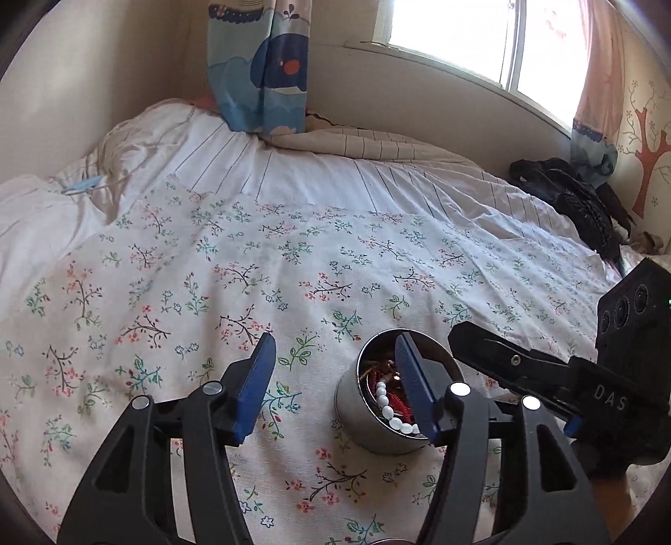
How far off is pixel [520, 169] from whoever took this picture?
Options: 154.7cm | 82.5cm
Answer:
82.5cm
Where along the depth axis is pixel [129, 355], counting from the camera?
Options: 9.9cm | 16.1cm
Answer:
16.1cm
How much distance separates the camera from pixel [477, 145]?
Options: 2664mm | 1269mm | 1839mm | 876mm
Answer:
876mm
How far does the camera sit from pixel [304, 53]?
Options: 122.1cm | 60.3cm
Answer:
60.3cm
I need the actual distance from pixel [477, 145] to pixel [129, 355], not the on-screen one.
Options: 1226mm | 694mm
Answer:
1226mm
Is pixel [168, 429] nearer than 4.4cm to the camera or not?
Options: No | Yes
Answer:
No
